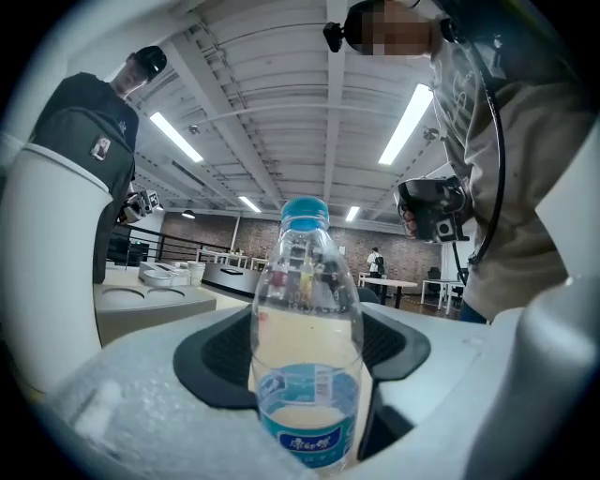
Q: Checking: how far is the surface at [219, 232] from my camera right now in m?
A: 4.87 m.
Q: Checking: how far is the surface at [280, 118] from my camera right now in m?
A: 1.86 m.
Q: Checking: how far is the surface at [429, 187] from my camera right now in m?
A: 0.16 m.
Q: Checking: how far is the surface at [233, 136] from my camera right now in m?
A: 1.89 m.
Q: Checking: how far is the surface at [172, 283] from my camera right now in m?
A: 0.28 m.
